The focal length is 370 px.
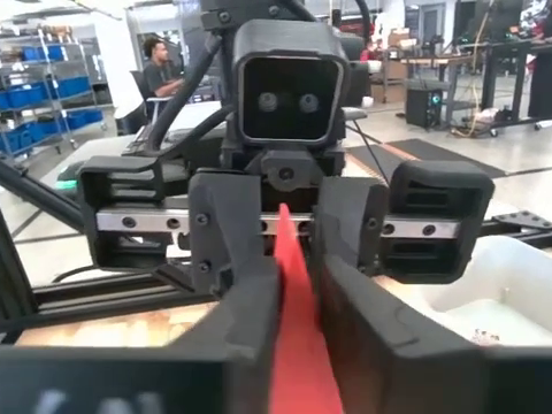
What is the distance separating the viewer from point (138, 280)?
0.498 meters

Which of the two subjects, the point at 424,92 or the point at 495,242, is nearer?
the point at 495,242

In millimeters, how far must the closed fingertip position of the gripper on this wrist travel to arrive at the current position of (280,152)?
79

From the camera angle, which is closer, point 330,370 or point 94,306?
point 330,370

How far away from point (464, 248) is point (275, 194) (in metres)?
0.097

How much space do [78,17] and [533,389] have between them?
533.9 centimetres

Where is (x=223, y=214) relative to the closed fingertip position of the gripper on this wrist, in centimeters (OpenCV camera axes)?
(-2.7, -1.6, 3.3)

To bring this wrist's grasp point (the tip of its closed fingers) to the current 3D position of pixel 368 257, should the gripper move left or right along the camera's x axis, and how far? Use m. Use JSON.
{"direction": "right", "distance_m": 0.030}

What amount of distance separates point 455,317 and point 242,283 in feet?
1.311

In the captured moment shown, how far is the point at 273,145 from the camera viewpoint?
17.9 cm

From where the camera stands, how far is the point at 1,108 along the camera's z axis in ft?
11.611

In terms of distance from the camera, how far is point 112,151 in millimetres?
981

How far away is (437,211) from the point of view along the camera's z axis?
0.185m

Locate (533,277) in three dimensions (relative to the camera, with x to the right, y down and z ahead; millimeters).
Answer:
(267, 73, 391)

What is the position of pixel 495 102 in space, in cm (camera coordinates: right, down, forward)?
(255.8, -121.9, 440.2)

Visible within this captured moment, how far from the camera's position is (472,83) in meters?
4.255

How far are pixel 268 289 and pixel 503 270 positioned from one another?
42.2 cm

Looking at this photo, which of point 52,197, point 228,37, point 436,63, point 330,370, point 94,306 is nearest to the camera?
point 330,370

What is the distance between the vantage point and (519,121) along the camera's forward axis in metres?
4.186

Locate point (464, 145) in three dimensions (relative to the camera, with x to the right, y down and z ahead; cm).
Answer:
(192.4, -63.2, 385.7)

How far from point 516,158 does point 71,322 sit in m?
3.873

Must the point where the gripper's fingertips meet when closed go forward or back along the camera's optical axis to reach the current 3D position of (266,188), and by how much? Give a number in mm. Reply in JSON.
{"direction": "forward", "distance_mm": 64}

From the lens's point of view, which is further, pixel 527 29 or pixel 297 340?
pixel 527 29

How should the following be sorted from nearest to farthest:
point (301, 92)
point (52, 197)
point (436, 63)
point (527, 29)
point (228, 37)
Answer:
point (301, 92), point (228, 37), point (52, 197), point (527, 29), point (436, 63)

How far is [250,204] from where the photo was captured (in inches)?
5.74

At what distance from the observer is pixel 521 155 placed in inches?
135.10

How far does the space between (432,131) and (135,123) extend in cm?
385.7
